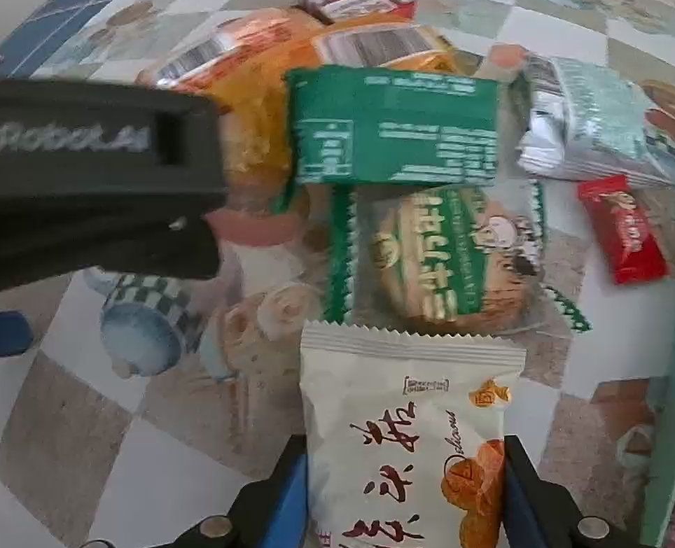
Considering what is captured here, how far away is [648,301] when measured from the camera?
0.129m

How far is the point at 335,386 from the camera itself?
0.366 ft

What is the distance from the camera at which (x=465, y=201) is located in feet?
0.442

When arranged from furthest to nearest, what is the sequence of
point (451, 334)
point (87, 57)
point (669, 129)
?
1. point (87, 57)
2. point (669, 129)
3. point (451, 334)

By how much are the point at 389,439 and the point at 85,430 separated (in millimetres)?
116

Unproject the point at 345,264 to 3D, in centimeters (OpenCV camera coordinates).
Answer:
(0.3, -0.3, 13.9)

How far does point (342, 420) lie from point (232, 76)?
5.90 inches

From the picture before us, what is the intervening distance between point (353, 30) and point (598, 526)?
7.15 inches

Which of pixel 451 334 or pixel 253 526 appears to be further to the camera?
pixel 451 334

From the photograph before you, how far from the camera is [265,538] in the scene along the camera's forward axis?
70mm

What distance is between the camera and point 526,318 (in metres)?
0.133

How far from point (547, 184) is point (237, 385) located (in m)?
0.140

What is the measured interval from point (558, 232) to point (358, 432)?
0.106 m

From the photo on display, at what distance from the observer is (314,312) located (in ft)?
0.473

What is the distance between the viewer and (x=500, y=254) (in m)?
0.123

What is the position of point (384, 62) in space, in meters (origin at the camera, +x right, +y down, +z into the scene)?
(0.015, -0.081, 0.150)

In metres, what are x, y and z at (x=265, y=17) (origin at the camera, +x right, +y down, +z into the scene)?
(-0.040, -0.130, 0.189)

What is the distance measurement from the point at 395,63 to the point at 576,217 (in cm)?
9.2

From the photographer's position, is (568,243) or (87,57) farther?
(87,57)

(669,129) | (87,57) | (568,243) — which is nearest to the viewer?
(568,243)

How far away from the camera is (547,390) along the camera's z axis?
12.1 centimetres

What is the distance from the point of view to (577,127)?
14.0cm
